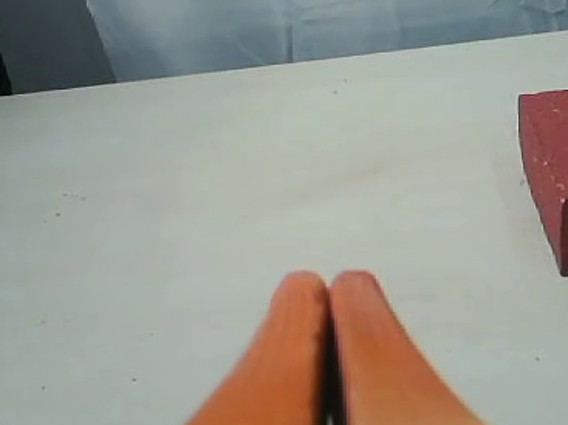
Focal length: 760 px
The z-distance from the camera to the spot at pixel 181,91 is 0.684 m.
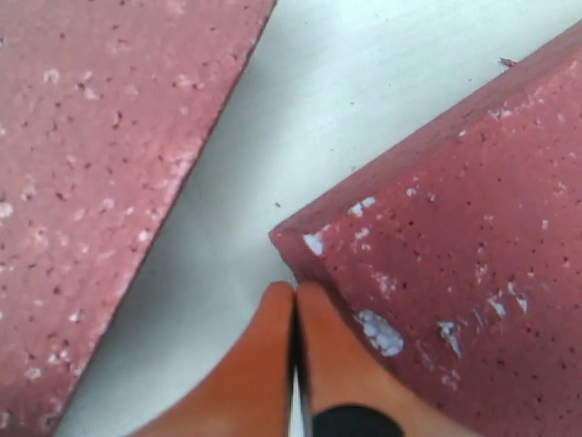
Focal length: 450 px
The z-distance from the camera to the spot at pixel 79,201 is 0.098 m.
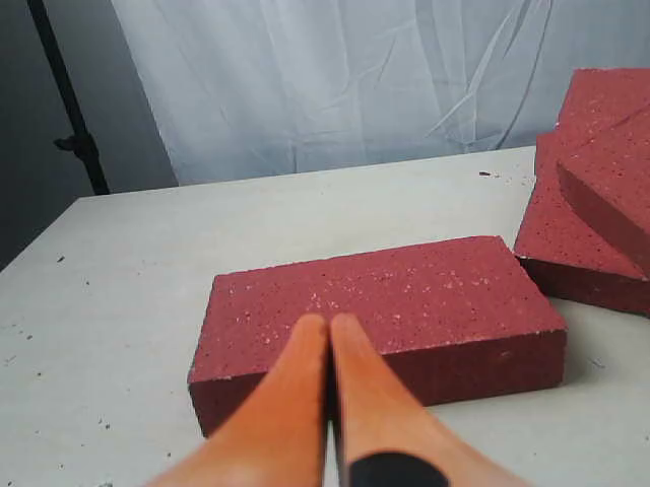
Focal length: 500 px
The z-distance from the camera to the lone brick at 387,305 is 0.350 m.
